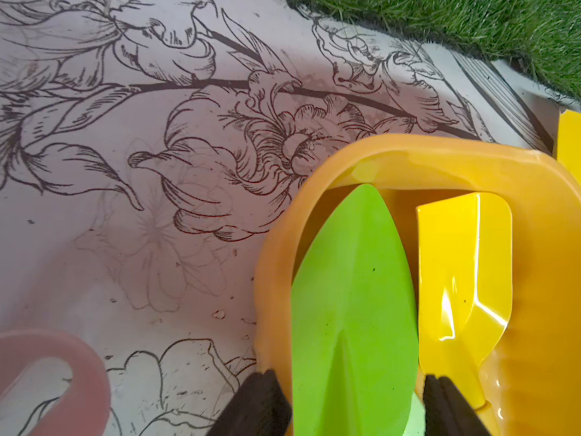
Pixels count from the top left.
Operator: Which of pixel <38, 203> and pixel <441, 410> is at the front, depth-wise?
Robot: pixel <441, 410>
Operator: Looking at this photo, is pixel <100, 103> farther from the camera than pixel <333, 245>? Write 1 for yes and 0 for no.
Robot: 1
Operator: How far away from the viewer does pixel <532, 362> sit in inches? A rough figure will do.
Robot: 7
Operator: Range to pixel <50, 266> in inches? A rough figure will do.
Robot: 6
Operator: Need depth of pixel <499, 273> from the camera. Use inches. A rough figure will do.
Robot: 6
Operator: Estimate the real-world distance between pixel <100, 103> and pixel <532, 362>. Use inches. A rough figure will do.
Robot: 9
